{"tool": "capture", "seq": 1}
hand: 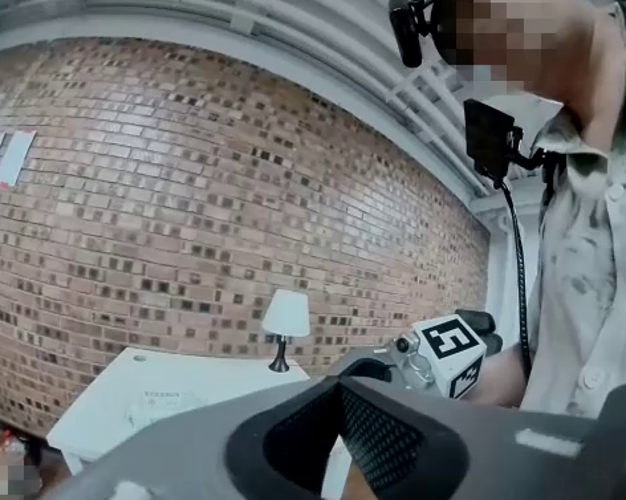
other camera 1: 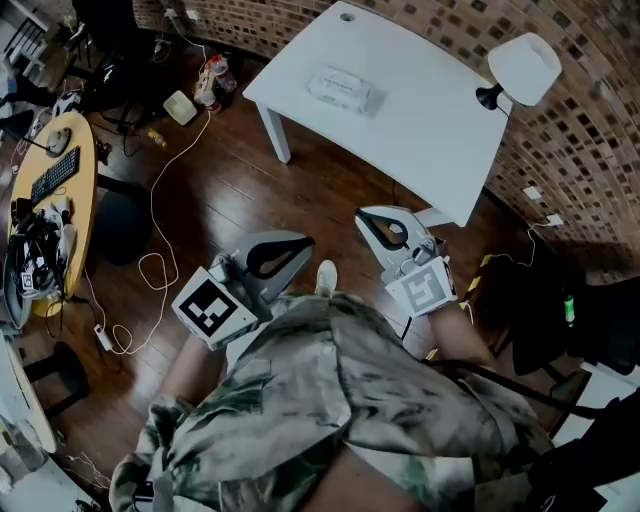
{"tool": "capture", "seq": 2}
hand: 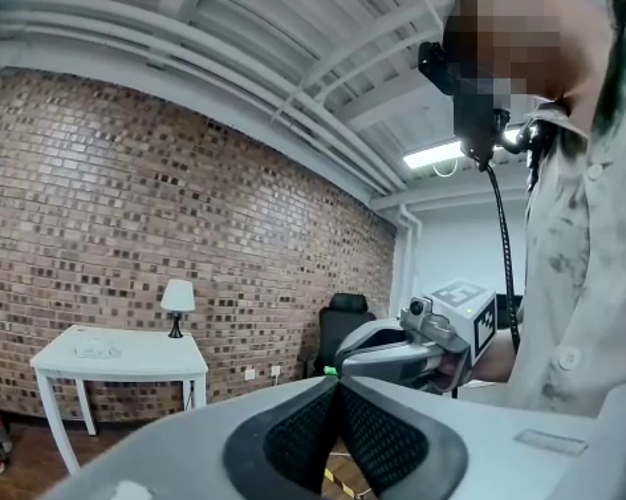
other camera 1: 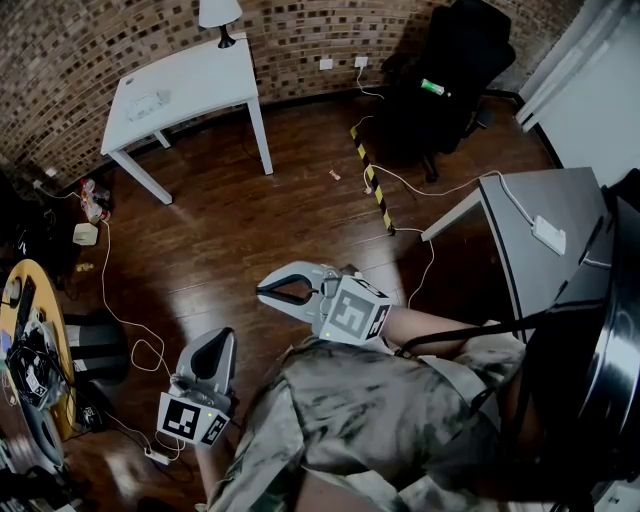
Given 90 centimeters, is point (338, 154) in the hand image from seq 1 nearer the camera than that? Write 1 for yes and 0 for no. 0
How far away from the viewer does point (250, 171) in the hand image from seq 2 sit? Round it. 161 centimeters
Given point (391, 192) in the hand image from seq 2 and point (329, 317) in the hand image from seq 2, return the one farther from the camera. point (391, 192) in the hand image from seq 2
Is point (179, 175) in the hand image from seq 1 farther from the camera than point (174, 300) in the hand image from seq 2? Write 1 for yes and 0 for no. 0
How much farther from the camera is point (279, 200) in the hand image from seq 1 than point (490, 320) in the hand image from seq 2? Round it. 84 centimeters
